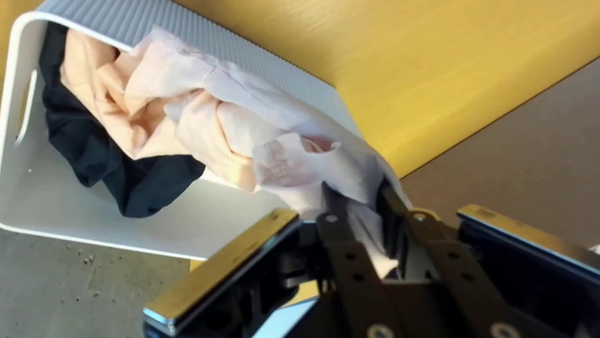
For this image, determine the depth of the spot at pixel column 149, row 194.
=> 44.4 cm
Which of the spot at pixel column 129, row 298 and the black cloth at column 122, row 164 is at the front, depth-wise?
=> the black cloth at column 122, row 164
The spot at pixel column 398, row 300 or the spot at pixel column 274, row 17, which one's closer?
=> the spot at pixel column 398, row 300
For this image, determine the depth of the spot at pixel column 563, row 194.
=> 51.5 cm
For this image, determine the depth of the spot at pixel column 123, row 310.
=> 54.5 cm
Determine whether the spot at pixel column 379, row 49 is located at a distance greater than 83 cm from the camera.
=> no
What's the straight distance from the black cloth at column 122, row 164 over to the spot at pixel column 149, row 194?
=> 5.5 cm
